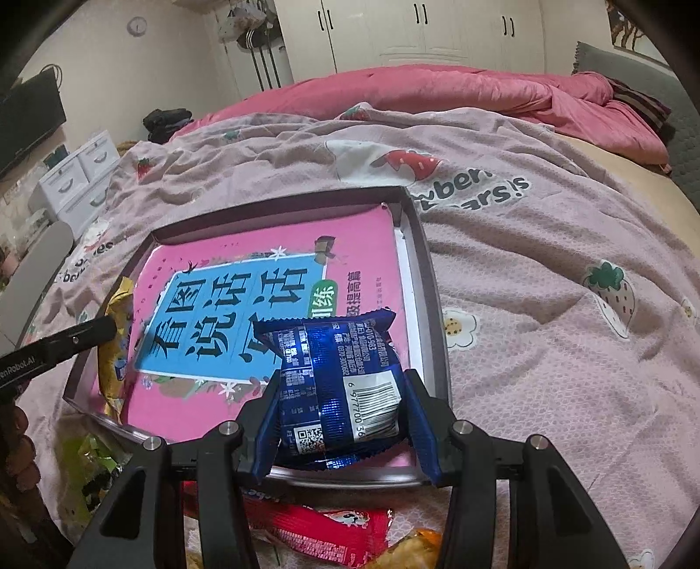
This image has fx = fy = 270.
How far does the camera sit from point (421, 244)? Round it.
7 inches.
point (351, 442) vs point (336, 172), which is further away
Point (336, 172).
Which object lies further away from the lens, point (287, 453) or point (281, 265)?
Point (281, 265).
Point (260, 253) vs point (206, 368), which is nearer the lens?
Point (206, 368).
Say how far point (421, 244) is from point (281, 265). Round it.
5 inches.
